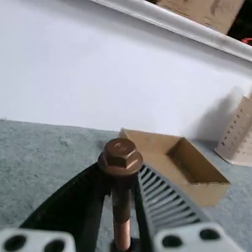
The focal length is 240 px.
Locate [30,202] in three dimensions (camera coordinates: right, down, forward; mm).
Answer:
(-122, 97, 305)

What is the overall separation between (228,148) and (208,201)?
0.276 m

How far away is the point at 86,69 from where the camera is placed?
480 millimetres

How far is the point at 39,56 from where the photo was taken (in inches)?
17.19

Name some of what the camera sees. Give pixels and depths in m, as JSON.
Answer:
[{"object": "bolt", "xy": [121, 157], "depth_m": 0.111}, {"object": "box", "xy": [181, 165], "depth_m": 0.526}]

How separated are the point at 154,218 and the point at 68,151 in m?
0.372

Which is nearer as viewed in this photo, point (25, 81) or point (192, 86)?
point (25, 81)

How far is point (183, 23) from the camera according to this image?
47.5 cm

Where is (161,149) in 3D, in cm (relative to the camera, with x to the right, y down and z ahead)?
(8.1, 5.5, 54.0)

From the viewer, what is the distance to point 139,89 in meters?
0.549

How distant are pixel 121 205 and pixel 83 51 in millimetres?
393

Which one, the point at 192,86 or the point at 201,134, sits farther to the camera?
the point at 201,134

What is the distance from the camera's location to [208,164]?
467 millimetres

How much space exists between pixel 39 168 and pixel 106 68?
0.242 metres

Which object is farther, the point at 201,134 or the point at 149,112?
the point at 201,134

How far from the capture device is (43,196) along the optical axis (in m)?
0.321

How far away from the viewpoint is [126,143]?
0.121 m

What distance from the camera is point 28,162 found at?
37.5cm
